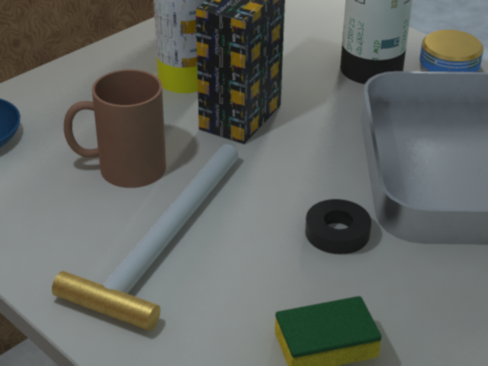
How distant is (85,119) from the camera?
3.996 feet

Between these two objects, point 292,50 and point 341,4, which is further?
point 341,4

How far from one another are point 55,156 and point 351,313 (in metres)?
0.443

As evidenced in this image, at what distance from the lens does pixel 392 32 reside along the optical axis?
1.243 metres

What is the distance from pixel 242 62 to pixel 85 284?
0.332 m

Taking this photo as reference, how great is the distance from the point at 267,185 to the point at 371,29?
278 mm

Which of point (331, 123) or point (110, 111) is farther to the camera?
point (331, 123)

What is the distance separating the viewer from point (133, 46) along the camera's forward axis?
1368 millimetres

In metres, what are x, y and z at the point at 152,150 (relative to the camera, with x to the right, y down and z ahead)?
(-0.105, -0.037, 1.086)

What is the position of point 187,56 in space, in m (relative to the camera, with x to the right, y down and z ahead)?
(-0.074, -0.165, 1.235)

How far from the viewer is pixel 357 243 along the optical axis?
101.5cm

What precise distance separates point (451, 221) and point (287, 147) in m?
0.247

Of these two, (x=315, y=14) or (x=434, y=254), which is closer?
(x=434, y=254)

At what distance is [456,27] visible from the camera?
9.040ft

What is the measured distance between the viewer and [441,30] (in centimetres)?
134.0

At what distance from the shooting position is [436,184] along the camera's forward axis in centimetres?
111.1

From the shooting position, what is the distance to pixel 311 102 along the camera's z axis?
4.116ft
